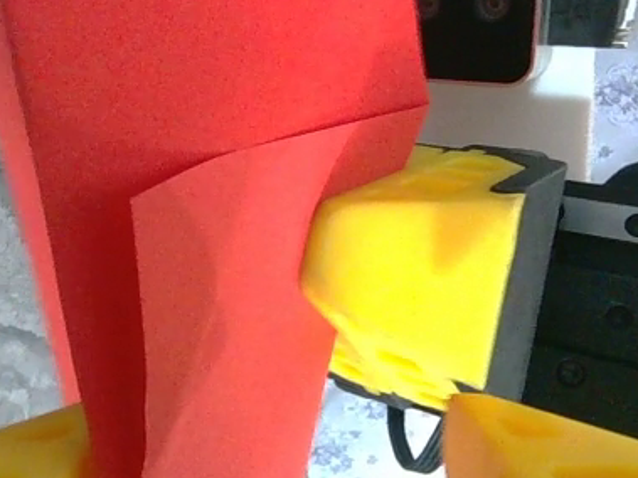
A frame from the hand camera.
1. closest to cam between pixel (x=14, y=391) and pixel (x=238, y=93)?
Pixel (x=238, y=93).
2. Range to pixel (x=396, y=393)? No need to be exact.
~15 centimetres.
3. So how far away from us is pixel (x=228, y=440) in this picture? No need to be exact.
~9 centimetres.
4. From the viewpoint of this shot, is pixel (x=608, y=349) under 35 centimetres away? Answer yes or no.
Yes.
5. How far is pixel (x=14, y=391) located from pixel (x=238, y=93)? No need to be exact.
~26 centimetres.
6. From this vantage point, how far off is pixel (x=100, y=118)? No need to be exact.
~7 centimetres.
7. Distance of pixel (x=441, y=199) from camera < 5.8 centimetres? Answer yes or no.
No.
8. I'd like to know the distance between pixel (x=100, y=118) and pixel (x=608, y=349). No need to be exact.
~13 centimetres.
